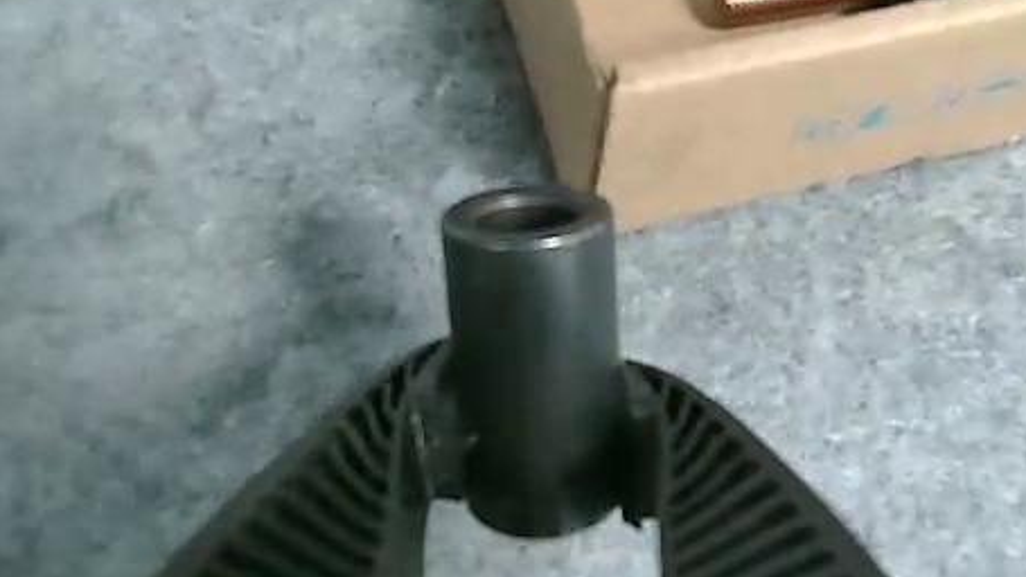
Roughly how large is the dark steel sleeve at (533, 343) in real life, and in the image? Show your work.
Real span ≈ 3.8 cm
Edge pixels: (520, 188), (550, 536)
Span in the image = sqrt((550 - 520)^2 + (536 - 188)^2) = 349 px
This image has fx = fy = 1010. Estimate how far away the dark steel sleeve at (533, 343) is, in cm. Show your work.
Depth = focal length * real span / span in the image = 1010 * 3.8 / 349 = 11.0 cm
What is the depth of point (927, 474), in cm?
16.0
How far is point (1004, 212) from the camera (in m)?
0.18
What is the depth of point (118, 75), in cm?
17.5
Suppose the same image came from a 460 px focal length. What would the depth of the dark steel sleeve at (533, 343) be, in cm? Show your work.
Depth = focal length * real span / span in the image = 460 * 3.8 / 349 = 5.0 cm
